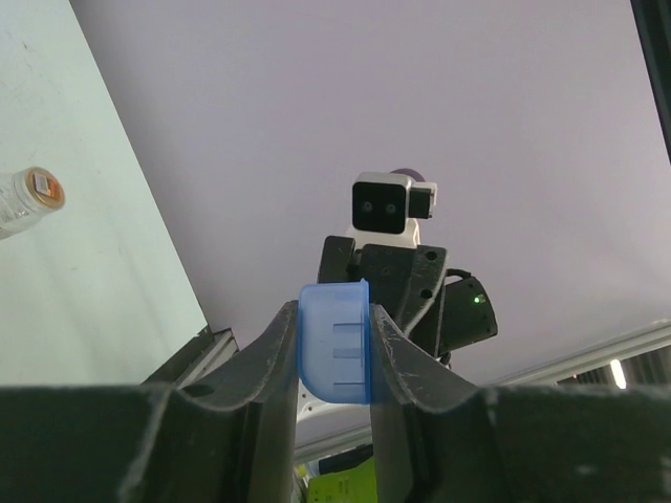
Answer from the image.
### In this picture, how far from the camera is the spot at (622, 346)? Roughly is fine.
~80 cm

### Estimate the camera's range to the spot at (265, 297). Roughly is fine.
~83 cm

### Roughly how far is the blue cap located at (336, 342) from the spot at (176, 35) in the actual scene? Roughly is fine.
~83 cm

### camera to the blue cap located at (336, 342) distance pls
Roughly is fine.
~13 cm

